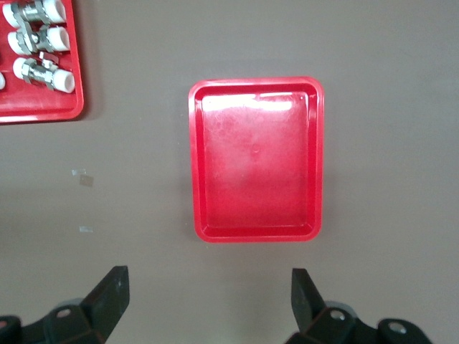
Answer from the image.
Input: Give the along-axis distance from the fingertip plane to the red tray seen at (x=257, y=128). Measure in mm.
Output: Roughly 425 millimetres ahead of the tips.
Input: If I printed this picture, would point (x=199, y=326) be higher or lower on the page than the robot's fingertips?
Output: Point (x=199, y=326) is lower in the picture.
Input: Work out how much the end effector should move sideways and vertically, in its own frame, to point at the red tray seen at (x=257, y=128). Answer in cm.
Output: It's 7 centimetres right and 10 centimetres up.
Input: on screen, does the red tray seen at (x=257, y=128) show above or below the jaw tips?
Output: The red tray seen at (x=257, y=128) appears above the jaw tips in the frame.
